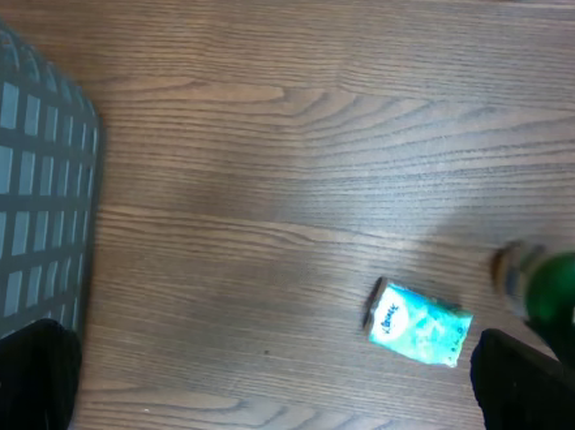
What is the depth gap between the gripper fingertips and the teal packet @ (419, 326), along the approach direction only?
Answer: 19.1 cm.
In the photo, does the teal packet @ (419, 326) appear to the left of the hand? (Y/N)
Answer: N.
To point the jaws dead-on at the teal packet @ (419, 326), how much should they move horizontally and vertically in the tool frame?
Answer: 12.0 cm right / 17.3 cm down.
